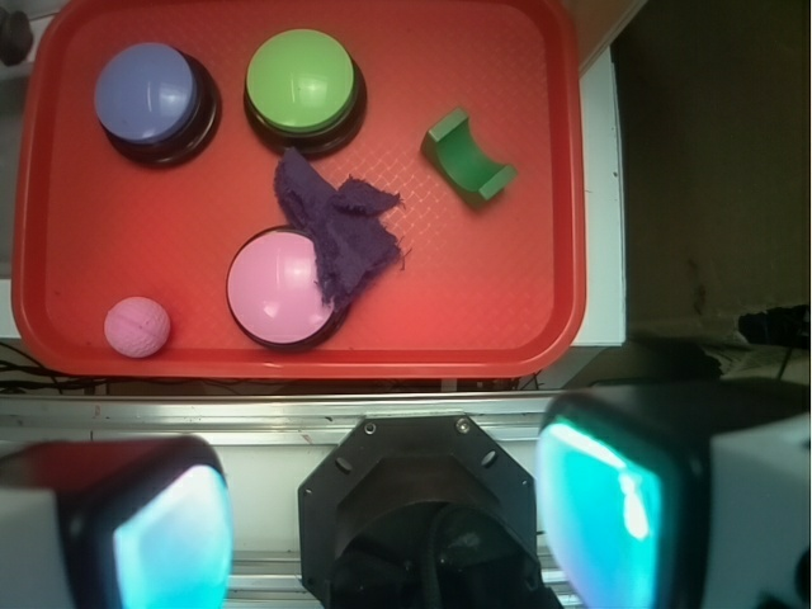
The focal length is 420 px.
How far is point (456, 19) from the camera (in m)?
0.302
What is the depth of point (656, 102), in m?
0.305
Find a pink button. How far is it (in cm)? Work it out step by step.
Location: (279, 291)
Opposite edges: (258, 236), (292, 342)
Size in the image = sqrt((292 - 258)**2 + (342 - 236)**2) = 111 px
Physical size ~ 7.0 cm
Distance = focal length * physical size / size in the image = 420 * 7.0 / 111 = 26.5 cm
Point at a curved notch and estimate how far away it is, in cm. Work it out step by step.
Location: (470, 157)
Opposite edges: (436, 123), (497, 193)
Size in the image = sqrt((497 - 436)**2 + (193 - 123)**2) = 93 px
Physical size ~ 6.0 cm
Distance = focal length * physical size / size in the image = 420 * 6.0 / 93 = 27.1 cm
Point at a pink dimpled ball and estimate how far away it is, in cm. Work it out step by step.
Location: (136, 326)
Opposite edges: (104, 327), (170, 327)
Size in the image = 170 - 104 = 66 px
Physical size ~ 4.1 cm
Distance = focal length * physical size / size in the image = 420 * 4.1 / 66 = 26.1 cm
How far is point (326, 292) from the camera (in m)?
0.248
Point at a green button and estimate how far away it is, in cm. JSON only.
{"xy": [301, 83], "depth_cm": 26.2}
